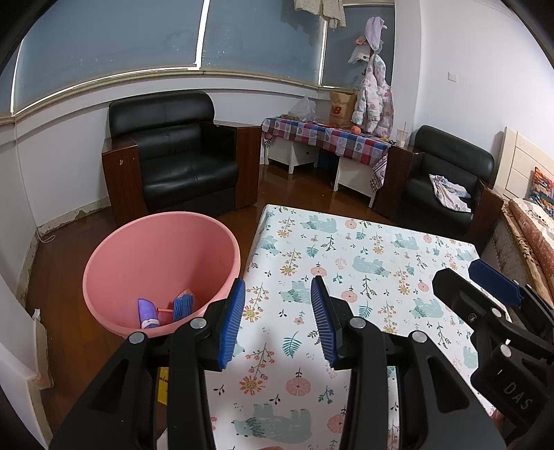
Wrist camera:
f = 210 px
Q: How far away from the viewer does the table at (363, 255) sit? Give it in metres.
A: 0.334 m
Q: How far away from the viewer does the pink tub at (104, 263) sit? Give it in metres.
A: 0.233 m
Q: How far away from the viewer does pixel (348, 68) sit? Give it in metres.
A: 1.815 m
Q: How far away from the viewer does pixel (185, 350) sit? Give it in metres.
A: 0.061 m
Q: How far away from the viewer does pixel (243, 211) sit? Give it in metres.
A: 1.378 m
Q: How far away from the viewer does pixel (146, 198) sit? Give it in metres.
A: 0.864 m
